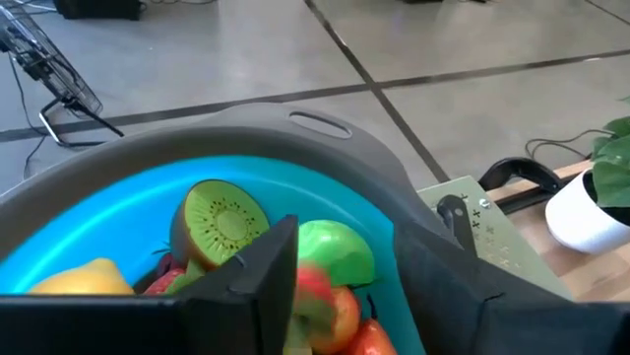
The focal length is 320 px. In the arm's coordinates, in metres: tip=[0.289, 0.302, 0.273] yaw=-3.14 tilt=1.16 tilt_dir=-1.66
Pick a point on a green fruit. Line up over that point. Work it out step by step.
Green fruit: at (333, 247)
Where the gripper would land: (329, 274)
Offset right in the image ≈ 0.002 m
Offset up in the image ≈ 0.012 m
Image right, in the arm's axes = (cos(yaw), sin(yaw)) = (cos(-3.14), sin(-3.14)) = (-1.000, -0.002)
Image up, in the arm's axes = (-sin(yaw), cos(yaw)) = (0.002, -1.000)
Move = offset right · image right + offset up · image up = 0.002 · (-1.000, -0.002) + 0.012 · (0.002, -1.000) = (-0.002, -0.012) m
New position = tip + move = (0.289, 0.302) + (-0.002, -0.012) = (0.287, 0.290) m
Length of the move = √((-0.002)² + (-0.012)²) = 0.012 m
Lined up to begin with (within 0.02 m)? 0.012 < 0.02, so yes
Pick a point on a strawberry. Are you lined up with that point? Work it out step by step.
Strawberry: at (158, 286)
Where the gripper would land: (329, 274)
Offset right in the image ≈ -0.066 m
Offset up in the image ≈ -0.004 m
Image right, in the arm's axes = (cos(yaw), sin(yaw)) = (cos(-3.14), sin(-3.14)) = (-1.000, -0.002)
Image up, in the arm's axes = (-sin(yaw), cos(yaw)) = (0.002, -1.000)
Move = offset right · image right + offset up · image up = -0.066 · (-1.000, -0.002) + (-0.004) · (0.002, -1.000) = (0.066, 0.004) m
New position = tip + move = (0.289, 0.302) + (0.066, 0.004) = (0.355, 0.306) m
Length of the move = √(0.066² + 0.004²) = 0.066 m
Lined up (within 0.02 m)? 0.066 ≥ 0.02, so no
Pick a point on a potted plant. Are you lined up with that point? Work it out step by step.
Potted plant: at (587, 212)
Where the gripper would land: (329, 274)
Offset right in the image ≈ 0.360 m
Offset up in the image ≈ 0.186 m
Image right, in the arm's axes = (cos(yaw), sin(yaw)) = (cos(-3.14), sin(-3.14)) = (-1.000, -0.002)
Image up, in the arm's axes = (-sin(yaw), cos(yaw)) = (0.002, -1.000)
Move = offset right · image right + offset up · image up = 0.360 · (-1.000, -0.002) + 0.186 · (0.002, -1.000) = (-0.360, -0.187) m
New position = tip + move = (0.289, 0.302) + (-0.360, -0.187) = (-0.071, 0.115) m
Length of the move = √((-0.360)² + (-0.187)²) = 0.406 m
Lined up (within 0.02 m)? 0.406 ≥ 0.02, so no
